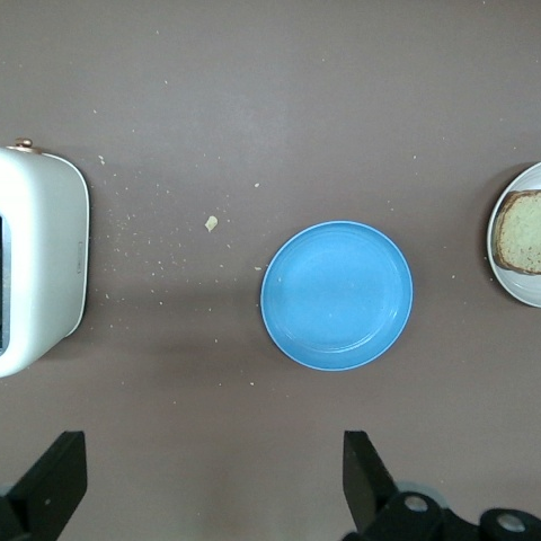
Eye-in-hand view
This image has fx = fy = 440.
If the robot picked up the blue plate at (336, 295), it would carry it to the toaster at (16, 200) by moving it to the left in the frame.
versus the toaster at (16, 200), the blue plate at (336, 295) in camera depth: farther
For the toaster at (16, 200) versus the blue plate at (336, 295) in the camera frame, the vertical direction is up.
